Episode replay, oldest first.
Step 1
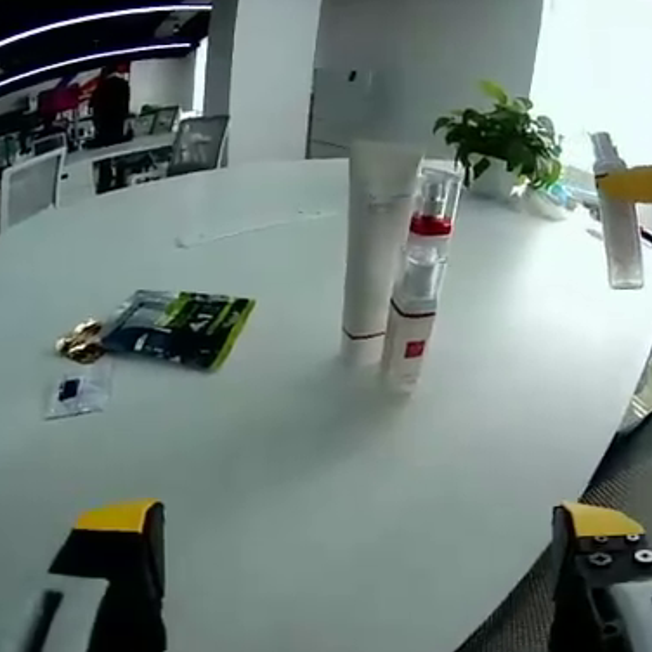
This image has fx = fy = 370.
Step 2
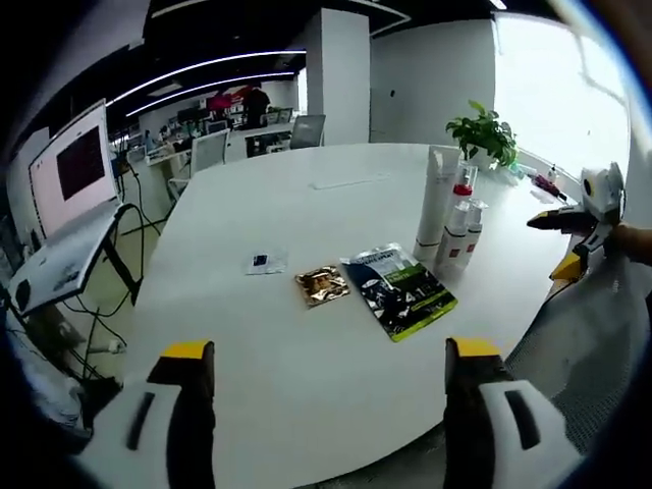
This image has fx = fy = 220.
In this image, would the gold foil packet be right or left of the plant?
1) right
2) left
2
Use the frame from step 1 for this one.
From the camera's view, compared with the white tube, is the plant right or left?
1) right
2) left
1
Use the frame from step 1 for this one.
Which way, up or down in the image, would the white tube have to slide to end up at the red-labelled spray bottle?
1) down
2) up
1
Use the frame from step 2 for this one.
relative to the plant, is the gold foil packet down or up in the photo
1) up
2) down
2
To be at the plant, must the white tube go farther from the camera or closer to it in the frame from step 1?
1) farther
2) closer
1
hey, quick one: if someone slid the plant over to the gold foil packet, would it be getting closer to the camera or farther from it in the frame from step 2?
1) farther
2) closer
2
